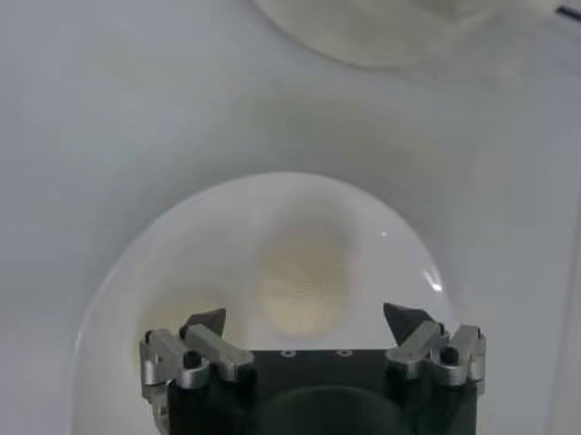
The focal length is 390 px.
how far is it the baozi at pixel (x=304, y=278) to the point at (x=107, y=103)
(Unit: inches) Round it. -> 8 in
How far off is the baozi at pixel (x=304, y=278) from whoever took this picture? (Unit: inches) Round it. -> 13 in
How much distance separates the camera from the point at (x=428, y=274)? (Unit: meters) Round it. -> 0.34 m
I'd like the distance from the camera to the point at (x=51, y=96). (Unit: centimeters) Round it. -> 27 cm
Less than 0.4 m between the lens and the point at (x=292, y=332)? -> Yes
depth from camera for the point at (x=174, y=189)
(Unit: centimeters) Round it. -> 30 cm
